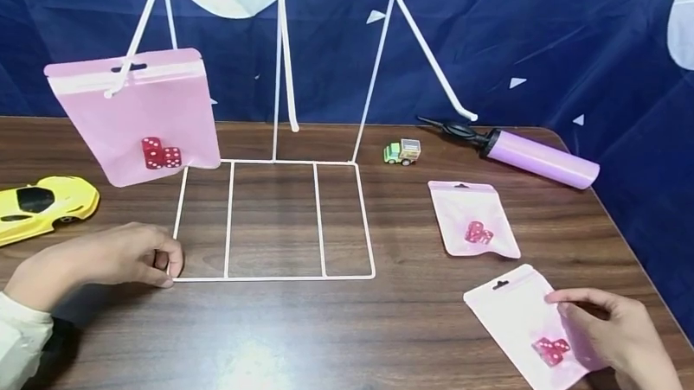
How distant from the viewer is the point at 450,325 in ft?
1.66

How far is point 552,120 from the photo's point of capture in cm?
76.4

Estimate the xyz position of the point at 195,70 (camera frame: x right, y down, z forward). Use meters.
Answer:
(-0.113, -0.104, 0.297)

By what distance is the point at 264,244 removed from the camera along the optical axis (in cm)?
52.5

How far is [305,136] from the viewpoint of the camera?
667mm

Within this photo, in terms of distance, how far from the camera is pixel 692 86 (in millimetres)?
542

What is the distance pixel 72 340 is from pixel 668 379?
0.59 metres

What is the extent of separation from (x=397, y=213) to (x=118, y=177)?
373 mm

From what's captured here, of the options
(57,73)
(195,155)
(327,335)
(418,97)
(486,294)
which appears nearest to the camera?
(57,73)

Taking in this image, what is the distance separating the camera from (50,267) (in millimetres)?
338

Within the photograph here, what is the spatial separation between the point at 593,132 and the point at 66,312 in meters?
0.81

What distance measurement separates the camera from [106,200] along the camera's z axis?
0.53 meters

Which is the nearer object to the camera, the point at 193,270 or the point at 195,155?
the point at 195,155

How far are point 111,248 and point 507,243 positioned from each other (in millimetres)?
491

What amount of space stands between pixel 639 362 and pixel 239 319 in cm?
40.8

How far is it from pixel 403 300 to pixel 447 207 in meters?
0.18

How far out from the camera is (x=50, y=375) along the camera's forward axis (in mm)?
388

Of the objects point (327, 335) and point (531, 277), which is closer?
point (327, 335)

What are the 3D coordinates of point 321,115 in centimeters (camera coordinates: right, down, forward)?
(-4.3, -14.6, 67.2)

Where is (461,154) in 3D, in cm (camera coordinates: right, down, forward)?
(19.2, -7.6, 70.6)

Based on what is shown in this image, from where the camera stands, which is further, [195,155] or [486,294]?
[486,294]

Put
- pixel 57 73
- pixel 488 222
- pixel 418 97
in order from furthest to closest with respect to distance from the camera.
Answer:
pixel 418 97
pixel 488 222
pixel 57 73

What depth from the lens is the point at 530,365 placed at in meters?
0.48
